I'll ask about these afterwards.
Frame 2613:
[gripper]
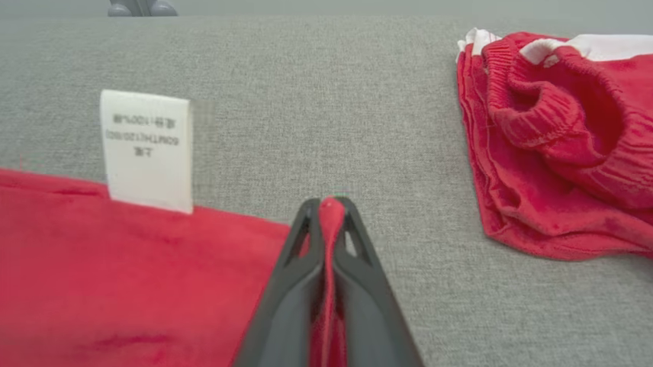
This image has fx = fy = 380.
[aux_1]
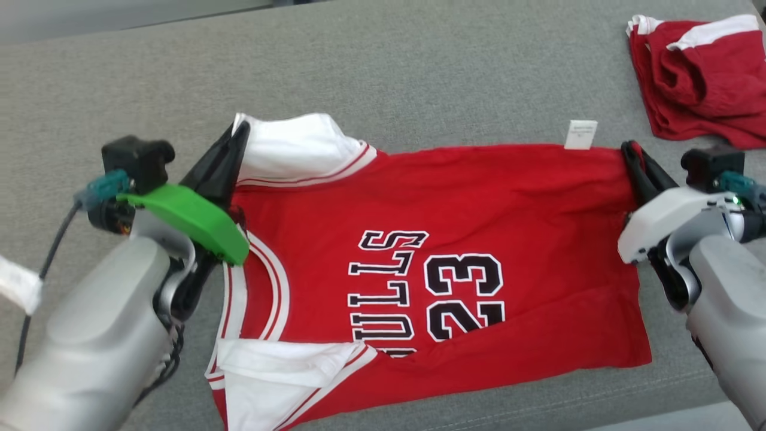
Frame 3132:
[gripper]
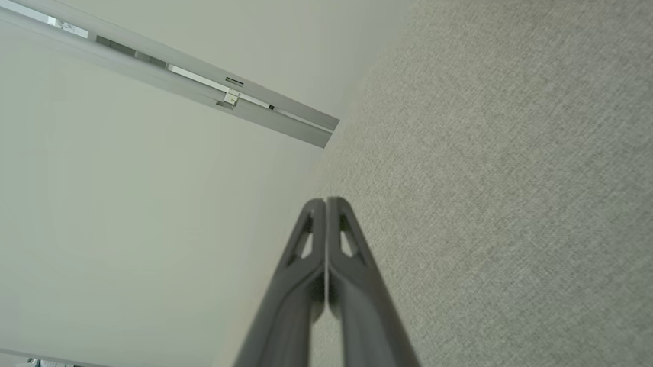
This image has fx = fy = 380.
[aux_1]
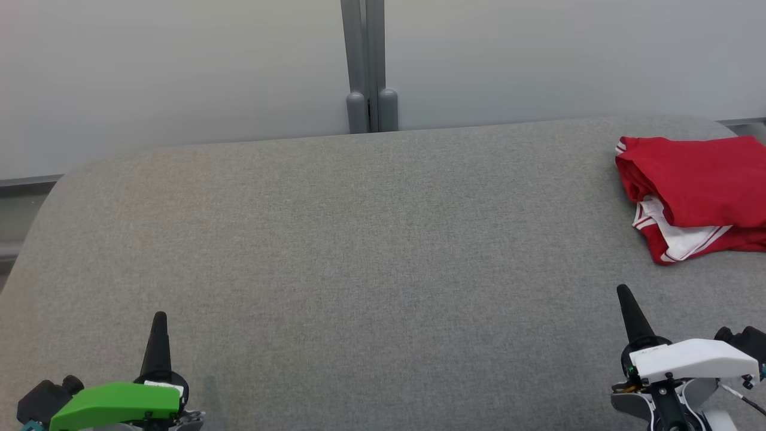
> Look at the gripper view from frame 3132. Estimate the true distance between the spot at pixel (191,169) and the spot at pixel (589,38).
approximately 79.7cm
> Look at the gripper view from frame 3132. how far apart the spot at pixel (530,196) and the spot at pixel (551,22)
approximately 9.8cm
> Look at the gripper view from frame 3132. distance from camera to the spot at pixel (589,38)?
approximately 18.0cm
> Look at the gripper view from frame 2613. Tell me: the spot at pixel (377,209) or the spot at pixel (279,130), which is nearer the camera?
the spot at pixel (377,209)
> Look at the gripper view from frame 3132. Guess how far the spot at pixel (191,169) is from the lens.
approximately 85.0cm
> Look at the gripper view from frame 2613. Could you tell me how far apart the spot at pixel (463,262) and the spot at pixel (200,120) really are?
approximately 15.5cm
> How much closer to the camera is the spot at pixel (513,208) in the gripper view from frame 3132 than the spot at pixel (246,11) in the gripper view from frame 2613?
42.6cm
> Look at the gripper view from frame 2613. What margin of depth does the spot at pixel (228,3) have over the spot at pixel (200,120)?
approximately 39.3cm
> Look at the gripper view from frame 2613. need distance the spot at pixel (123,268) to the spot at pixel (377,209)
approximately 10.9cm
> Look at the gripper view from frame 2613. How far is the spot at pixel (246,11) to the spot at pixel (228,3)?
approximately 3.1cm
